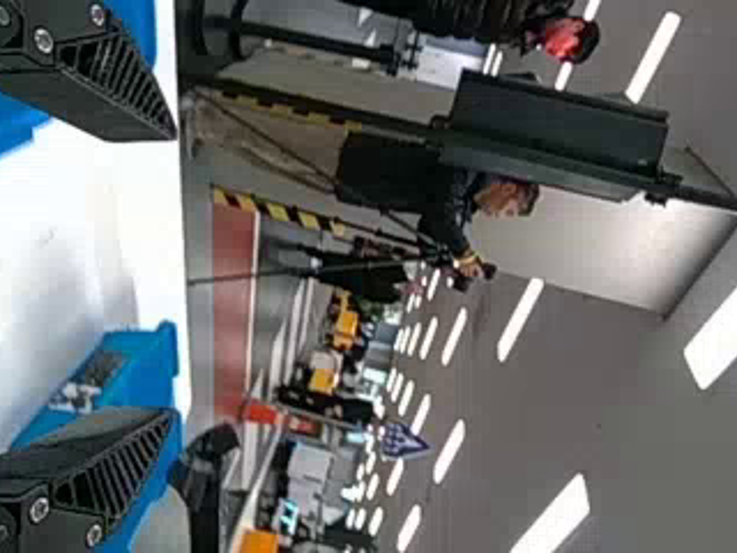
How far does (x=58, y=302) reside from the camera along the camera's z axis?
50.9cm

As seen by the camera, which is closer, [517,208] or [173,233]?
[173,233]

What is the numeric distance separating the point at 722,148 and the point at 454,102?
200.3 cm

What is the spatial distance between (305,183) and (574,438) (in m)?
2.616

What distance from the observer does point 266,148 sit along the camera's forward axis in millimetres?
2231

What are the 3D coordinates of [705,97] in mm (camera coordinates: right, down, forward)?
(2079, -1105, 3112)

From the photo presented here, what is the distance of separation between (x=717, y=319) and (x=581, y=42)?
1.478 meters

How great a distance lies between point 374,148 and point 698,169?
1.928 m

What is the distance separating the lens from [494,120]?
170.9 centimetres

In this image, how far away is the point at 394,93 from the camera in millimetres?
2909

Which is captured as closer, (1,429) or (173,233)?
(1,429)

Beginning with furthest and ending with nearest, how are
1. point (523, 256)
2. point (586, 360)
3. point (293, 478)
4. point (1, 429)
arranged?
point (293, 478), point (586, 360), point (523, 256), point (1, 429)

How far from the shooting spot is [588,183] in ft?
5.824

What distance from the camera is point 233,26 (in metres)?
2.340

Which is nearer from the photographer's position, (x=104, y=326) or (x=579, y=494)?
(x=104, y=326)

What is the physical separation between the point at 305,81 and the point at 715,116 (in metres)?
2.399

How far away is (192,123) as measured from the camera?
7.327 ft

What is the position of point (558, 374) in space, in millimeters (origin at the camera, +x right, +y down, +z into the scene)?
(1543, 800, 4107)

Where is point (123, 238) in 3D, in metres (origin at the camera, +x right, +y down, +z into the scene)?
(-0.304, -0.047, 0.605)

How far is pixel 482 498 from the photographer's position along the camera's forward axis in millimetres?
4997

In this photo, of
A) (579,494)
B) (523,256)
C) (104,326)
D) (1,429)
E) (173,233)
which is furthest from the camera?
(579,494)

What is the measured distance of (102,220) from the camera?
550mm

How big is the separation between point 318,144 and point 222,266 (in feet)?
5.404
